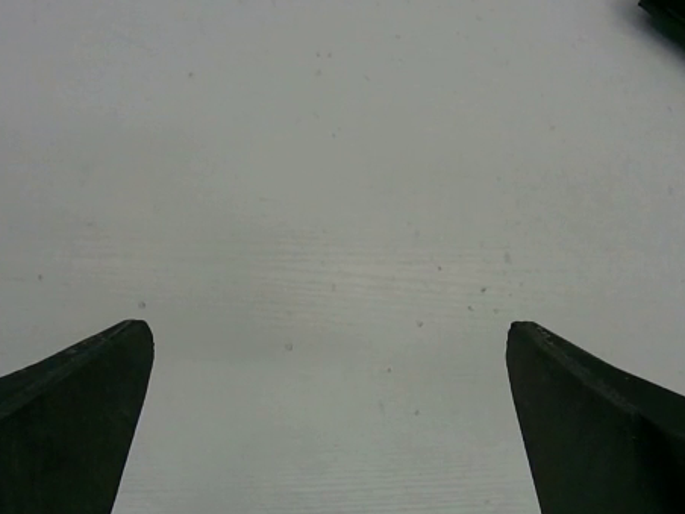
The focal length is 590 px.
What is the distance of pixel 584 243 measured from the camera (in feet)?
1.374

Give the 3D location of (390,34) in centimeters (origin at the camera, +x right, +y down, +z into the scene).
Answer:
(3.4, -15.9, 42.5)

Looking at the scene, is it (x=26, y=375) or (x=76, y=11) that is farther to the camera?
(x=76, y=11)

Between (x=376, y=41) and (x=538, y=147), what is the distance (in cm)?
13.9

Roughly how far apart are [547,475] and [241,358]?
0.875 ft

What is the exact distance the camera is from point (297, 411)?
363 mm

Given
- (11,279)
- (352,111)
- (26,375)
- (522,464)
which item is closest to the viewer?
(26,375)

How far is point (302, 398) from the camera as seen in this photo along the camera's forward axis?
0.365 metres

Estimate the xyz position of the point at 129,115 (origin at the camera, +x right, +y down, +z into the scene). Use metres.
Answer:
(-0.136, -0.090, 0.382)

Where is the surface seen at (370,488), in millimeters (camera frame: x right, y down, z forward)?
(17, 143, 361)

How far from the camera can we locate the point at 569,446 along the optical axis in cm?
10.7

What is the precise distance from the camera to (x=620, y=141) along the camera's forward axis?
441 mm

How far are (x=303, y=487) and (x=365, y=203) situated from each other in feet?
0.603

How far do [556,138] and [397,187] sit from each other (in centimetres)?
12.9

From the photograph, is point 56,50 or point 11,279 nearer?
point 11,279

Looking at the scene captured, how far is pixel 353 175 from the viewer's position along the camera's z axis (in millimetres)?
399

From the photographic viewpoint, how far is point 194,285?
36.7cm

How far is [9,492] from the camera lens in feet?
0.291

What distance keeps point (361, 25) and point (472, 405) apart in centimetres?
27.4

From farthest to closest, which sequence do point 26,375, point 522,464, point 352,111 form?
point 352,111 → point 522,464 → point 26,375

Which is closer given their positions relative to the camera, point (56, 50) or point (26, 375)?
point (26, 375)

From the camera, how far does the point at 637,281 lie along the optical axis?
0.420 meters

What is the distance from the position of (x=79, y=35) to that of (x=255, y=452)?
0.289m
